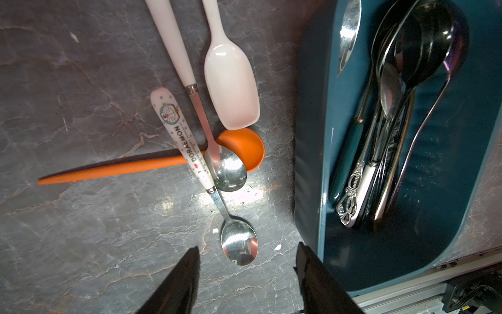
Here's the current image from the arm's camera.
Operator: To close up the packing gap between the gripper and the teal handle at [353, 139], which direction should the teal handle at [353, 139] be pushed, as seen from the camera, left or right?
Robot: left
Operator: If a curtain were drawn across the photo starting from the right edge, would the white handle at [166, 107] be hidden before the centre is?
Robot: no
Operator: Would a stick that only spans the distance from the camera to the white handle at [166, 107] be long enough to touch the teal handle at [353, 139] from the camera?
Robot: no
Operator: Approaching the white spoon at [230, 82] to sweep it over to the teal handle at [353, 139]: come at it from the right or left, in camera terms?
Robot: left
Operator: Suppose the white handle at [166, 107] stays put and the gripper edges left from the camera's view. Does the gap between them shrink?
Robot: yes
